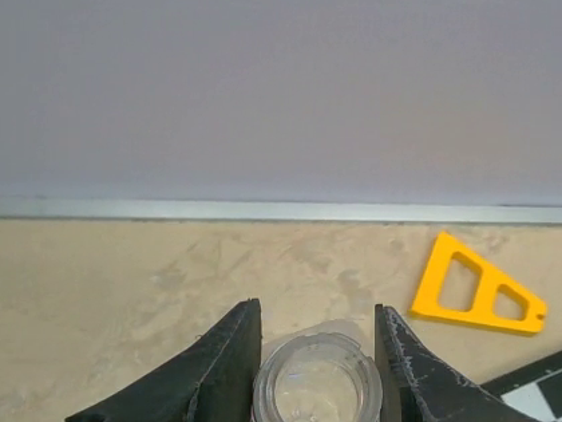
Q: Which is at less depth: point (391, 334) or point (432, 263)?
A: It's point (391, 334).
Q: Which is at less depth: point (225, 3) or point (416, 319)?
A: It's point (225, 3).
Q: what is distance between point (416, 319) and point (501, 162)
A: Around 18 cm, point to point.
Q: Find the distance between point (78, 127) and the camera.
A: 47 cm.
Q: Taking depth into account, what's the distance between point (78, 127) and point (432, 263)?
A: ~35 cm
Q: Report the point-to-point distance between point (339, 312) and point (391, 334).
A: They're about 38 cm apart.
Q: Given 20 cm, is point (339, 312) nearer the camera than that?
A: nope
Q: Estimate the distance between the camera and point (501, 162).
A: The camera is 50 cm from point (501, 162).
